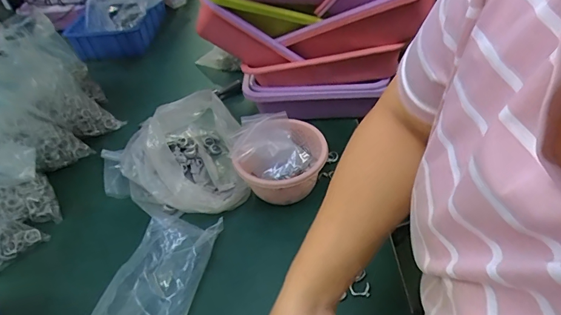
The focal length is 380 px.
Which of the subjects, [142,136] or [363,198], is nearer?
[363,198]

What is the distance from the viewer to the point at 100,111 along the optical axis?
805 mm

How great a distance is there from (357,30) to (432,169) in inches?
15.38

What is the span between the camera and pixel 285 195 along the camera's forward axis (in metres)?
0.586

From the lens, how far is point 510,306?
183 millimetres

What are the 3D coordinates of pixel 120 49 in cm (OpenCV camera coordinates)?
(-41.5, -27.8, 99.3)

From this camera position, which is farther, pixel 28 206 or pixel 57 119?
pixel 57 119

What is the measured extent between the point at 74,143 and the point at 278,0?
476mm

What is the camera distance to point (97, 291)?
57.2cm

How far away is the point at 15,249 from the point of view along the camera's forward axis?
0.617 meters

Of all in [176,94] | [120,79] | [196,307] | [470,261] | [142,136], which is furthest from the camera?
[176,94]

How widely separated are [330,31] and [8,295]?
62.1 centimetres

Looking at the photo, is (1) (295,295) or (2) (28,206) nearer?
(1) (295,295)

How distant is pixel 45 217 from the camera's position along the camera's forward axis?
2.171ft

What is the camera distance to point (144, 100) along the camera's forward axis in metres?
1.090

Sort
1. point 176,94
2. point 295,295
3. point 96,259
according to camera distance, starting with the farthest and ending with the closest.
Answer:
point 176,94 → point 96,259 → point 295,295

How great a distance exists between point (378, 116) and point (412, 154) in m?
0.049

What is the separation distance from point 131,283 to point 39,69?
43.5 centimetres

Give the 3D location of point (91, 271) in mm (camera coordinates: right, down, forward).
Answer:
(-294, 176, 596)

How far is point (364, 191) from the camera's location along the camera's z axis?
13.32 inches

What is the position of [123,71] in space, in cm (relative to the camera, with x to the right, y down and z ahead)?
(-41.1, -22.6, 100.2)

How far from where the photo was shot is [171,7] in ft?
3.432

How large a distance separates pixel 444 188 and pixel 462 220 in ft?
0.105
